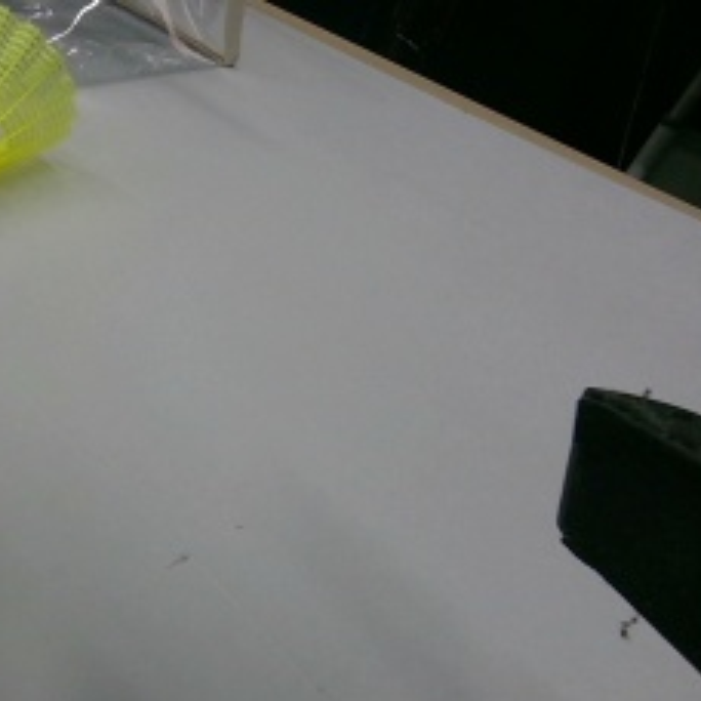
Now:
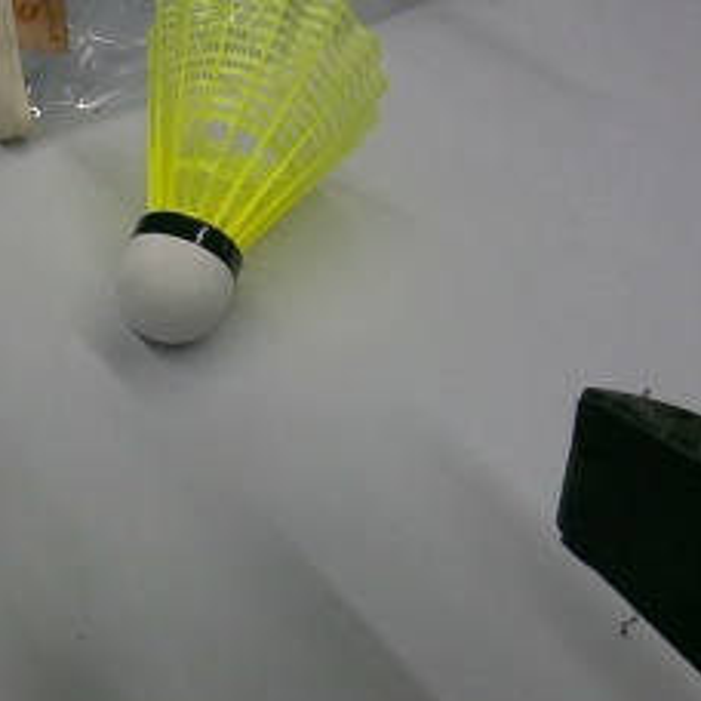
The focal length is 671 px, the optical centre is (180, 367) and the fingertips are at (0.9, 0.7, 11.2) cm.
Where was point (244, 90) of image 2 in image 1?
out of view
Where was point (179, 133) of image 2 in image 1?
out of view
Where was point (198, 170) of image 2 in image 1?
out of view
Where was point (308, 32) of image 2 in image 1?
[15, 45]
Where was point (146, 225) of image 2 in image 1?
out of view
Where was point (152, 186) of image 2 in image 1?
out of view
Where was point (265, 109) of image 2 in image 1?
out of view
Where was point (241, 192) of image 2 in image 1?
out of view
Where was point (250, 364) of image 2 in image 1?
out of view
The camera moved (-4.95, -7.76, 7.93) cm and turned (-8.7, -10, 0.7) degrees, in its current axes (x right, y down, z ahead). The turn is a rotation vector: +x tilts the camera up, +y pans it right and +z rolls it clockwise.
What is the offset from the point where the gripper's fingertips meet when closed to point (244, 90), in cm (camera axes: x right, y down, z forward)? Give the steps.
Match in image 1: out of view, so can't triangulate
Estimated depth ≈ 14.8 cm
Right of the camera = (x - centre x) · depth / focal length = (244 - 180) · 14.8 / 671 = 1.4 cm
Down from the camera = (y - centre y) · depth / focal length = (90 - 367) · 14.8 / 671 = -6.1 cm
Offset = (right, down, depth) - fingertips = (1.4, -6.1, 14.8) - (0.9, 0.7, 11.2) = (0.5, -6.8, 3.6) cm
Is that point where the fingertips would close? no
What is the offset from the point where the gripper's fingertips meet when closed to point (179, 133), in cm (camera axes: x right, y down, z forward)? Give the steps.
Match in image 1: out of view, so can't triangulate
Estimated depth ≈ 15.3 cm
Right of the camera = (x - centre x) · depth / focal length = (179 - 180) · 15.3 / 671 = 0.0 cm
Down from the camera = (y - centre y) · depth / focal length = (133 - 367) · 15.3 / 671 = -5.3 cm
Offset = (right, down, depth) - fingertips = (0.0, -5.3, 15.3) - (0.9, 0.7, 11.2) = (-0.9, -6.0, 4.1) cm
Is that point where the fingertips would close? no
